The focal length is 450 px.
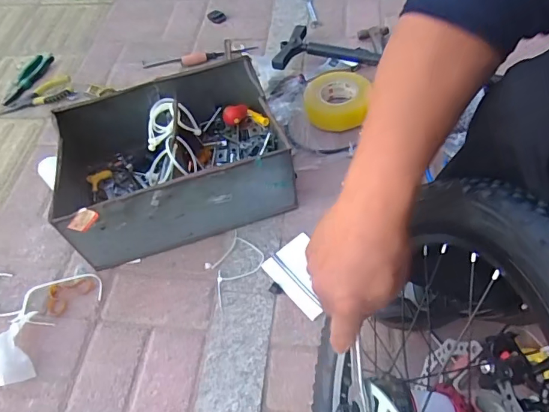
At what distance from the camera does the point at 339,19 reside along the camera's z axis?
3.922ft

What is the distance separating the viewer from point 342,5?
1262 mm

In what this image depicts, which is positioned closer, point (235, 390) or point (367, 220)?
point (367, 220)

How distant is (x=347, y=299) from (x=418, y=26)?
22.4cm

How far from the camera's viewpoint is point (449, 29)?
1.110 feet

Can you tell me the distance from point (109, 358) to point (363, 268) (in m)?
0.537

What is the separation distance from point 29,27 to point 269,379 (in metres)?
1.193

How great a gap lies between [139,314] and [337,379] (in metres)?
0.373

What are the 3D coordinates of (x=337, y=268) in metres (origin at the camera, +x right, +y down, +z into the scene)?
(0.051, 0.051, 0.365)

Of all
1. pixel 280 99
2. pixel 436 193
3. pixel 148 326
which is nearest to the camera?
pixel 436 193

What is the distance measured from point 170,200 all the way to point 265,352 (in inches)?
11.44

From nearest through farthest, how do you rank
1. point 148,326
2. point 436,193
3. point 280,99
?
point 436,193
point 148,326
point 280,99

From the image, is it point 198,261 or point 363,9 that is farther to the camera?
point 363,9

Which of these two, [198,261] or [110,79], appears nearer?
[198,261]

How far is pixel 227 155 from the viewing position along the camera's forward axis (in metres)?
0.917

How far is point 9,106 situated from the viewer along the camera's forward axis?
3.638ft

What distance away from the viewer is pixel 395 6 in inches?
45.24

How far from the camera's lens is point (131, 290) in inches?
31.76

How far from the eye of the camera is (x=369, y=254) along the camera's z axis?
363mm

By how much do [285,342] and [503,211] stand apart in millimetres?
474

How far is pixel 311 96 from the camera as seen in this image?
972 millimetres

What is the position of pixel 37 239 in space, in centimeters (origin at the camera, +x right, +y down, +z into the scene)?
(-47.0, 6.7, 88.7)

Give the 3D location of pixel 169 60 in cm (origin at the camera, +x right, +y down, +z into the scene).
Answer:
(-27.1, -37.4, 114.9)
